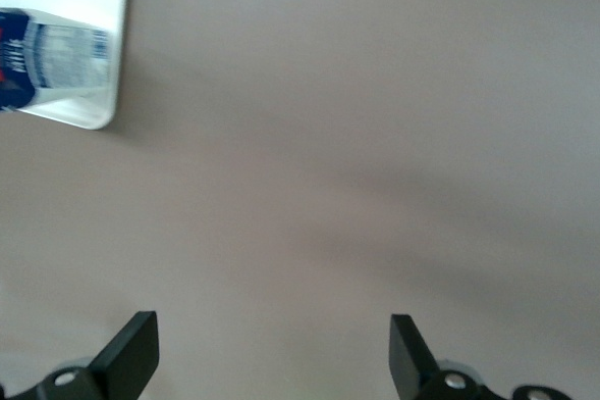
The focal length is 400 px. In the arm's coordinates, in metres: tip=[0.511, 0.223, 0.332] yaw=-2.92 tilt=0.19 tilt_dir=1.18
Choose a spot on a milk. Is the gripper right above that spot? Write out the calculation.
Milk: pixel (37, 50)
Where the gripper would land: (321, 156)
Gap right in the image ≈ -0.257 m
Gap up in the image ≈ 0.125 m
Image right, in the arm's axes = (cos(yaw), sin(yaw)) = (cos(-2.92), sin(-2.92)) = (-0.976, -0.220)
Image up, in the arm's axes = (-sin(yaw), cos(yaw)) = (0.220, -0.976)
Move = gap right × image right + gap up × image up = -0.257 × (-0.976, -0.220) + 0.125 × (0.220, -0.976) = (0.278, -0.065) m
New position = tip + move = (0.511, 0.223) + (0.278, -0.065) = (0.789, 0.158) m
Length of the move = √(0.278² + (-0.065)²) = 0.285 m
Lined up (within 0.02 m)? 0.285 ≥ 0.02, so no
